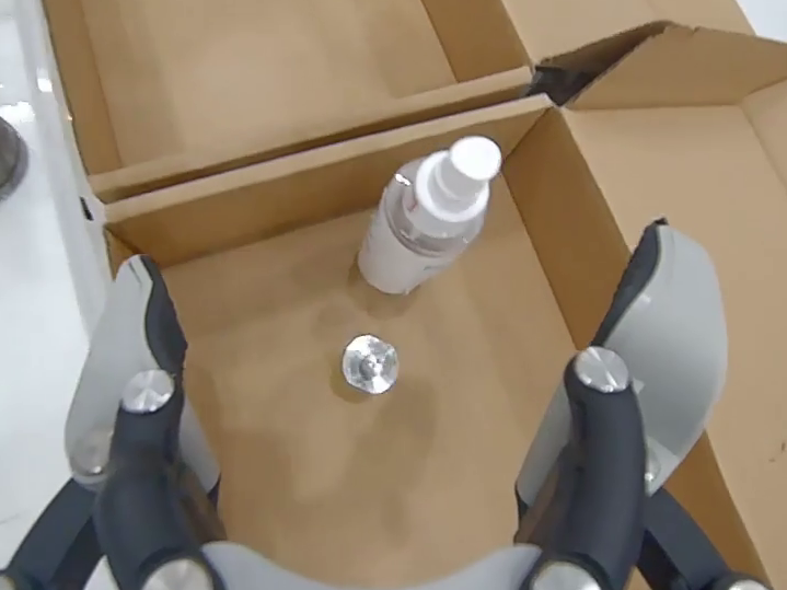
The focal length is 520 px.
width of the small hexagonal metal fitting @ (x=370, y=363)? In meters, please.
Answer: 0.030
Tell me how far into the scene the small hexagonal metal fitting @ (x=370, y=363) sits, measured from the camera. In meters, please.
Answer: 0.268
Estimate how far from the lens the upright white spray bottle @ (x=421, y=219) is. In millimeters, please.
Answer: 187
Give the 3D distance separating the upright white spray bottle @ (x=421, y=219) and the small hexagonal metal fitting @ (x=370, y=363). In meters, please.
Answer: 0.109
